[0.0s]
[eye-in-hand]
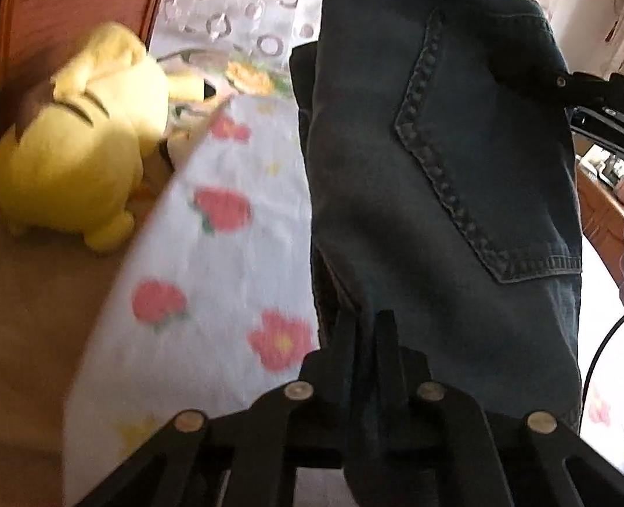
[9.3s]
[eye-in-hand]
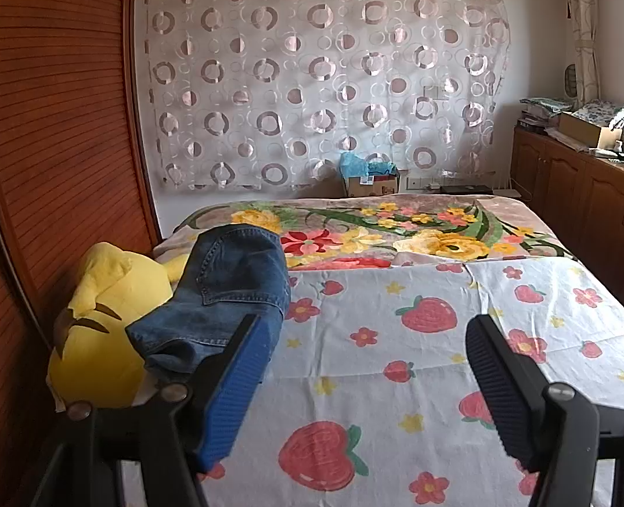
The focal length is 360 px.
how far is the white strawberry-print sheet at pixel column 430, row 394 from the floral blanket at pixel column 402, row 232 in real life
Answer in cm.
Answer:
Roughly 98 cm.
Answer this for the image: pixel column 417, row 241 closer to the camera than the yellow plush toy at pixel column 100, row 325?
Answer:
No
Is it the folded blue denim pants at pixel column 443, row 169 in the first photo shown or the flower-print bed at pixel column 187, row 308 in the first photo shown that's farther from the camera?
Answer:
The flower-print bed is the more distant one.
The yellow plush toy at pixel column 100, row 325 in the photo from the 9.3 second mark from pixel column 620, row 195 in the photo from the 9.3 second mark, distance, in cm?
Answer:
Roughly 188 cm.
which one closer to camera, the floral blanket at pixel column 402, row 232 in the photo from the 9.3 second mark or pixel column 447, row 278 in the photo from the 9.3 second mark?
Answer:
Looks like pixel column 447, row 278 in the photo from the 9.3 second mark.
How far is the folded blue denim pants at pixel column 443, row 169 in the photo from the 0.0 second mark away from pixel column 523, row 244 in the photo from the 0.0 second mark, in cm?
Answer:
Looks like 5 cm.
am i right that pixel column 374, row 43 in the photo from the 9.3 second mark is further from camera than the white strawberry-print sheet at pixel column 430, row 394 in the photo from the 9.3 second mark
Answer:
Yes
